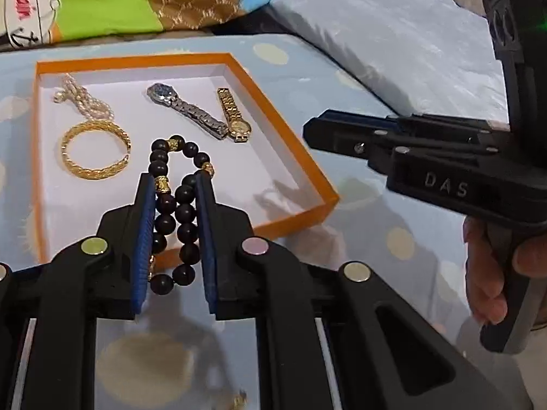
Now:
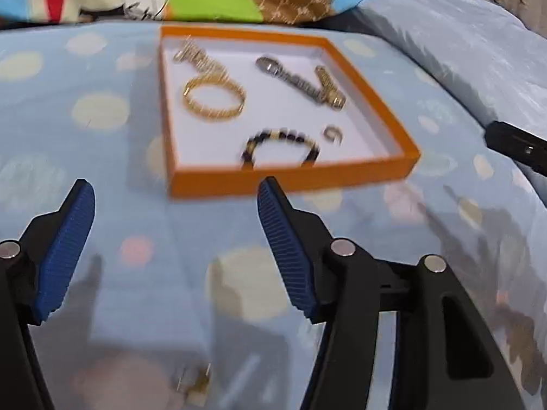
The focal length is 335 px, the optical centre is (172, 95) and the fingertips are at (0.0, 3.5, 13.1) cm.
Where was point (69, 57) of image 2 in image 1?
out of view
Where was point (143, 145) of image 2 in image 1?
[20, 220]
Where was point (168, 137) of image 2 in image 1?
[39, 209]
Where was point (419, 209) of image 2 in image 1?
[340, 255]
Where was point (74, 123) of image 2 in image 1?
out of view
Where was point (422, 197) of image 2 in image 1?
[343, 242]
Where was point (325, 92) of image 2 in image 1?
[227, 123]
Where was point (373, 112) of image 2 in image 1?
[283, 144]
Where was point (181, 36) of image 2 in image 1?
[60, 72]
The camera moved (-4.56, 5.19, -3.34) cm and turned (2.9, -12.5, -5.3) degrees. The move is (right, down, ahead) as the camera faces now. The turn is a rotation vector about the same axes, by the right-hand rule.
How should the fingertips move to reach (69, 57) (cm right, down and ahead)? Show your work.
Match in image 1: out of view, so can't triangulate
Estimated depth ≈ 34.4 cm
Right of the camera ≈ -11.1 cm
Down from the camera ≈ -4.1 cm
From the fingertips = (right, down, depth) - fingertips = (-11.1, -4.1, 34.4) - (0.0, 3.5, 13.1) = (-11.1, -7.6, 21.3) cm
Between the fingers? no
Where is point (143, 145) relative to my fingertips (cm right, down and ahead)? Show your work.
Match in image 1: (20, 220)
Lens distortion: too large to triangulate
Estimated depth ≈ 25.3 cm
Right of the camera = (x - centre x) * depth / focal length = (143 - 172) * 25.3 / 335 = -2.2 cm
Down from the camera = (y - centre y) * depth / focal length = (145 - 95) * 25.3 / 335 = 3.8 cm
From the fingertips = (right, down, depth) - fingertips = (-2.2, 3.8, 25.3) - (0.0, 3.5, 13.1) = (-2.2, 0.3, 12.2) cm
Between the fingers? no
